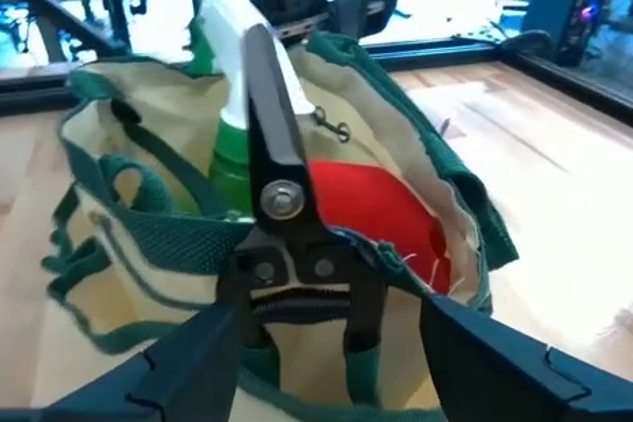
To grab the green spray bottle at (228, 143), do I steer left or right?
Left

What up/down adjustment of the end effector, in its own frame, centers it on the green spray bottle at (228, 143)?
1.0 inches up

